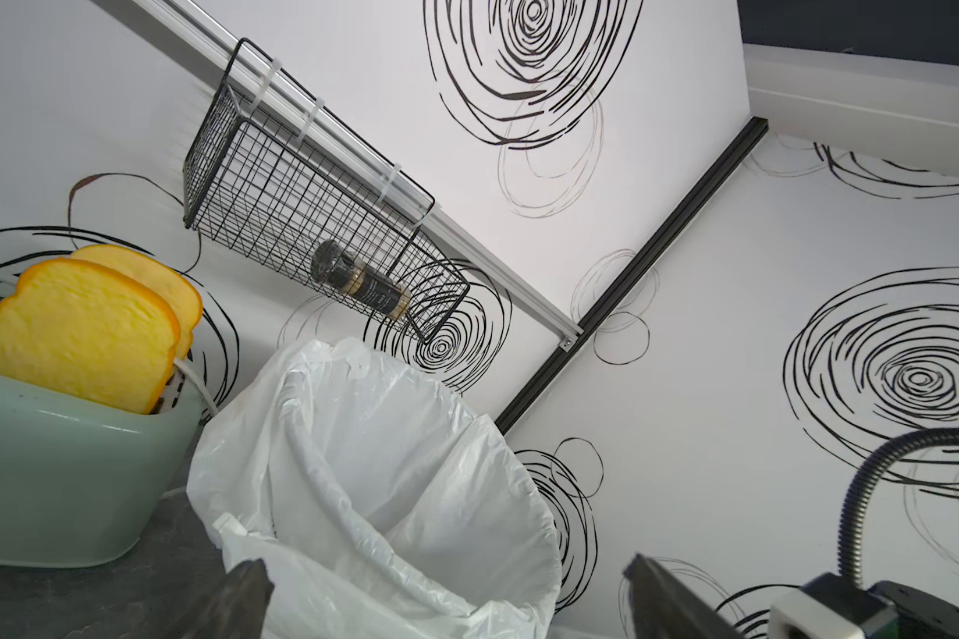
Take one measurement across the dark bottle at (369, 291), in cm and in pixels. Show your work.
Real size ≈ 11.1 cm
Opposite edges: (314, 253), (402, 314)
Size in pixels = √((402 - 314)² + (314 - 253)²) = 107 px
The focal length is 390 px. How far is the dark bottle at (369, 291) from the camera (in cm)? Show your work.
Distance = focal length × real size / size in pixels = 390 × 11.1 / 107 = 40.5 cm
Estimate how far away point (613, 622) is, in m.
0.718
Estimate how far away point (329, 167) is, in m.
0.455
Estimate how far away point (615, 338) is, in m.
0.867
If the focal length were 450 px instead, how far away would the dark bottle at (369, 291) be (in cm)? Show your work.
Distance = focal length × real size / size in pixels = 450 × 11.1 / 107 = 46.7 cm
